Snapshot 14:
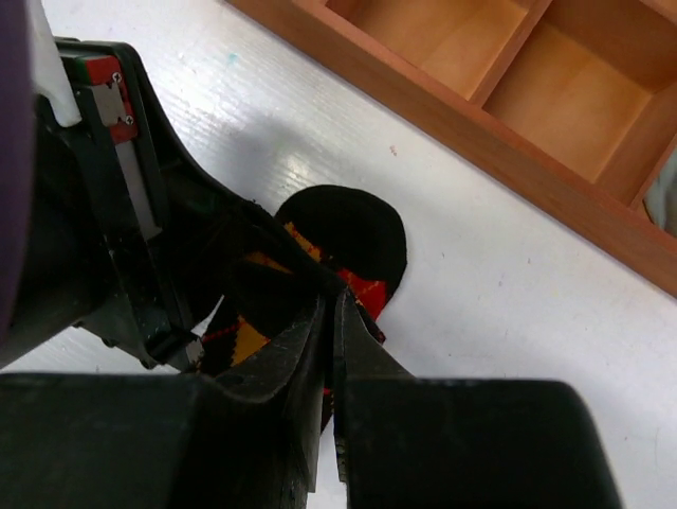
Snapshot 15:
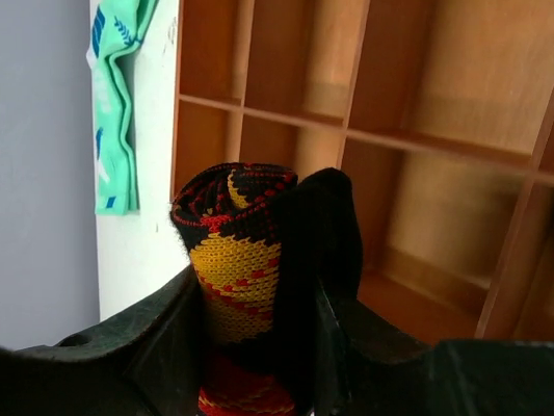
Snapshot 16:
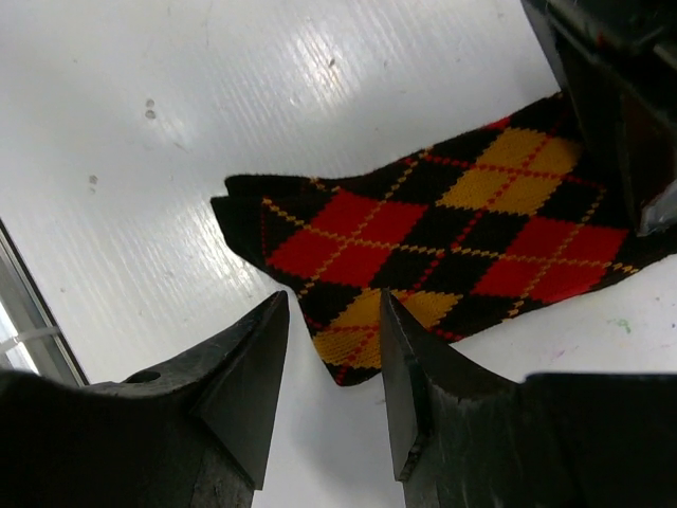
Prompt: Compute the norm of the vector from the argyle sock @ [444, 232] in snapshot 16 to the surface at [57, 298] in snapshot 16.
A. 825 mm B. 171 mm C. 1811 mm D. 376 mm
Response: B

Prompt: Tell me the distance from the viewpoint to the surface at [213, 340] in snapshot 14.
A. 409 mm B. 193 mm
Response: B

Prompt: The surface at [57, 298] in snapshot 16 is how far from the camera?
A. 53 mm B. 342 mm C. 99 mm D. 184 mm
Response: D

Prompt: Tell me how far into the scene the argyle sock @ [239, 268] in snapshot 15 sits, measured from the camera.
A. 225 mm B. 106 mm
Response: B

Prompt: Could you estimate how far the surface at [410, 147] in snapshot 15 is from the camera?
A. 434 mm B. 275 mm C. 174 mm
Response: C

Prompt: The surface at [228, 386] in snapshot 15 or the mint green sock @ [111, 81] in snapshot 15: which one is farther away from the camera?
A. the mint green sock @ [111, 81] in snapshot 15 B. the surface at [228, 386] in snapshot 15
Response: A

